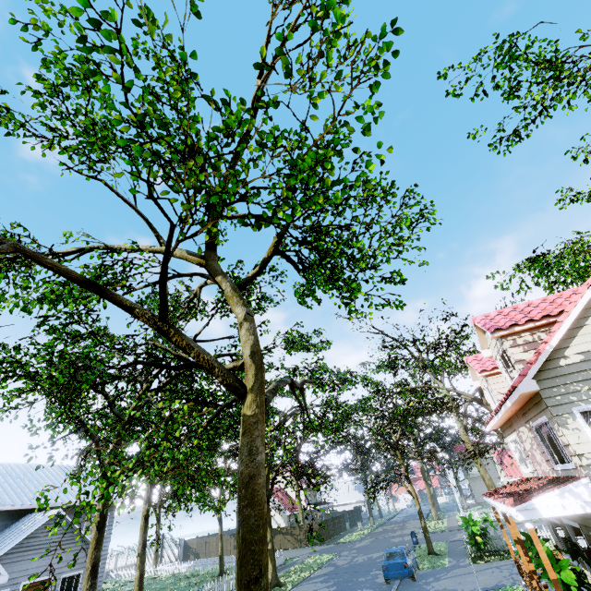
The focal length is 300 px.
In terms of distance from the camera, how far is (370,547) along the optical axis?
96.5 ft

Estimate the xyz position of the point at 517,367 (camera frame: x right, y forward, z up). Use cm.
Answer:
(735, 977, -240)

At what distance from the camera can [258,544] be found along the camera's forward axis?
3906 millimetres

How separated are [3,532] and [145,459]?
68.3 ft

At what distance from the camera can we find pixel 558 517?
36.4 feet

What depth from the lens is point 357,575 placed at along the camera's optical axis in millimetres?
19938

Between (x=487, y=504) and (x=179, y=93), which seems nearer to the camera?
(x=179, y=93)

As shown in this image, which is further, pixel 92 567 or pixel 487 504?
pixel 487 504

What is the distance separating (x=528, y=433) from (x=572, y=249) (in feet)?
78.8

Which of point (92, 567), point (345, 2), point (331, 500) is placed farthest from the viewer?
point (331, 500)

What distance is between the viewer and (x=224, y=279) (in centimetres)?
676

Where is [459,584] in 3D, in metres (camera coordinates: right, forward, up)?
(8.25, 14.87, -14.57)

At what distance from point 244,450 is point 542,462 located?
12.0 m

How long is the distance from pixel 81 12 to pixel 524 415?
1497cm

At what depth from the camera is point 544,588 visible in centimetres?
851

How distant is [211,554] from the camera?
131 ft

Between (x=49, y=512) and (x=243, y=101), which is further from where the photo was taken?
(x=49, y=512)

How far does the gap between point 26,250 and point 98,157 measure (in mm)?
4118

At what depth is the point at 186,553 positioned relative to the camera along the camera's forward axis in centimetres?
4138

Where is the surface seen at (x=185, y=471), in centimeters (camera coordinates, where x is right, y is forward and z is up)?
(-415, 1110, -661)

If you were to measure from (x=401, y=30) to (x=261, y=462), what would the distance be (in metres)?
6.04

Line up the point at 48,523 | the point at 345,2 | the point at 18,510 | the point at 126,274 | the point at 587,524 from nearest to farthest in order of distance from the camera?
the point at 345,2 → the point at 126,274 → the point at 587,524 → the point at 48,523 → the point at 18,510

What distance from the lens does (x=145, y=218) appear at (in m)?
8.37
